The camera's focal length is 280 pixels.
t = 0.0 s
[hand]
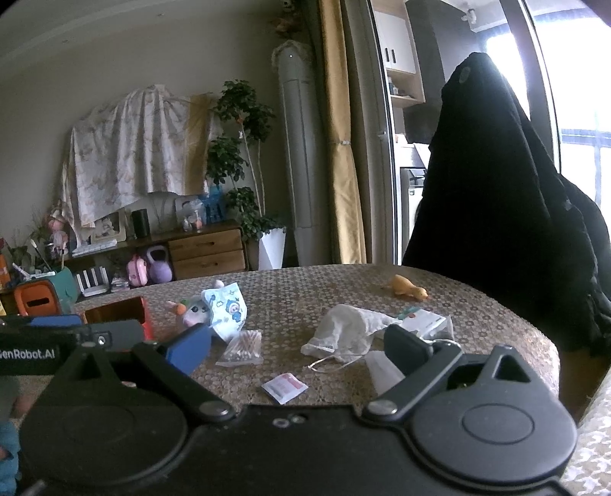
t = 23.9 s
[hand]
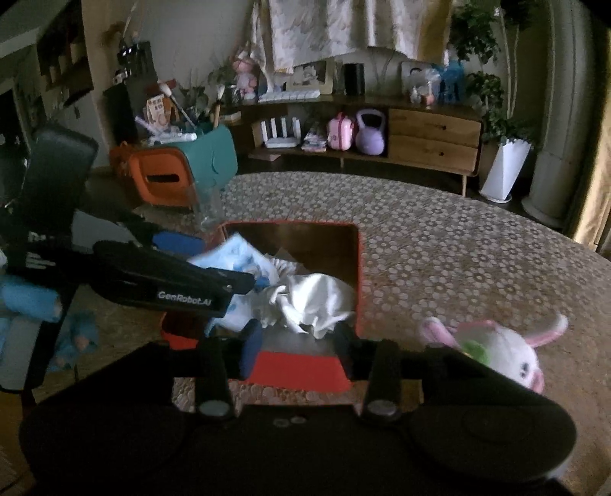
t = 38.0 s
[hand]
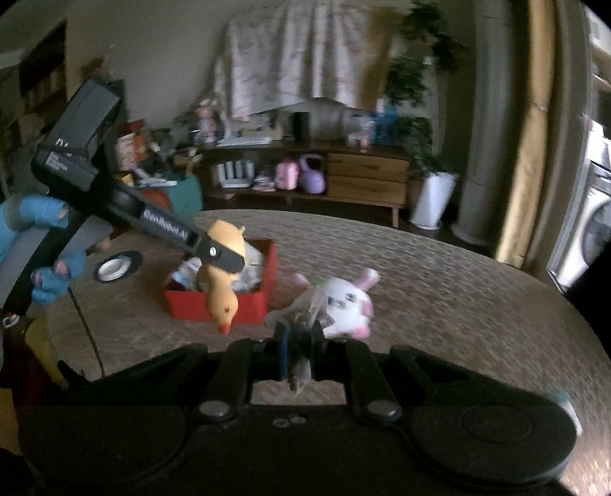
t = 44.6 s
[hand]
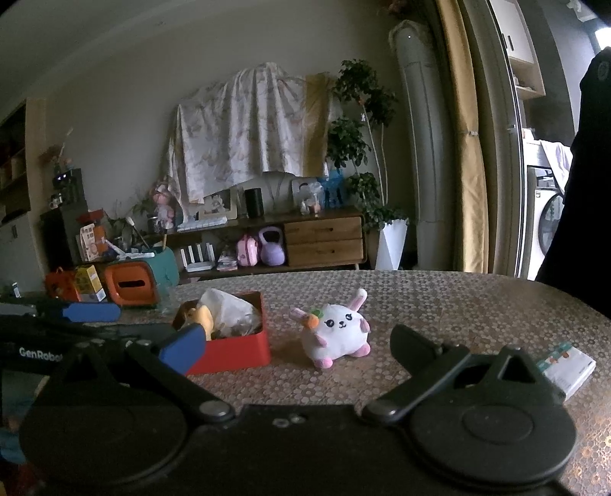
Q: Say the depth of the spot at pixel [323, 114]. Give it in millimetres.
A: 1812 millimeters
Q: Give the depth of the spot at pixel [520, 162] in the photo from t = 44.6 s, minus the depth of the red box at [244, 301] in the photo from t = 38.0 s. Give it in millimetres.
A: 733 millimeters
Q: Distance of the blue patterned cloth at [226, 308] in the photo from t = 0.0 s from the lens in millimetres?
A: 525 millimeters
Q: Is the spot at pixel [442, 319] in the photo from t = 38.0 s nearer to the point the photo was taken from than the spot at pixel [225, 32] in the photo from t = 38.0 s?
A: Yes
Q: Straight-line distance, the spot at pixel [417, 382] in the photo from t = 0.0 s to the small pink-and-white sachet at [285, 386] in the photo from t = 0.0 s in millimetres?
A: 351 millimeters
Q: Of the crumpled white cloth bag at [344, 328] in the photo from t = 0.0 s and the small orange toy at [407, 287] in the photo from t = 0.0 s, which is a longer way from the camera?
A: The small orange toy
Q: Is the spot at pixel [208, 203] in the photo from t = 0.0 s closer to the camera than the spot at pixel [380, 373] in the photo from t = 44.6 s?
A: No
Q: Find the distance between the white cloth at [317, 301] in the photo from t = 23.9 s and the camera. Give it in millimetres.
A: 255 millimeters
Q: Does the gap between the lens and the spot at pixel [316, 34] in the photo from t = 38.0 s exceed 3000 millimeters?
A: No
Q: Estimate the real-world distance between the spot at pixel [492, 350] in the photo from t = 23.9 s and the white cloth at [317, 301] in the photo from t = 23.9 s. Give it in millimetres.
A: 156 millimeters
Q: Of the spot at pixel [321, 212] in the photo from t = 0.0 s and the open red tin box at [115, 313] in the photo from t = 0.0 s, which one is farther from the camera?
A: The spot at pixel [321, 212] in the photo from t = 0.0 s
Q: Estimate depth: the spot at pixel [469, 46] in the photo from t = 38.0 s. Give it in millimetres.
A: 1144 millimeters
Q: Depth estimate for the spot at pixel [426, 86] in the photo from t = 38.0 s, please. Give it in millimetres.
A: 1386 millimeters
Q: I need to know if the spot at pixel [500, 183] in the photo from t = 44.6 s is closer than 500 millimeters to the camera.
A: No
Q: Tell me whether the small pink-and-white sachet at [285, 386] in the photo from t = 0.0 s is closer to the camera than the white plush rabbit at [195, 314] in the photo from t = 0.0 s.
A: Yes
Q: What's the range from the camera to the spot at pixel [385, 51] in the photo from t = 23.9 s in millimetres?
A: 1314 millimeters
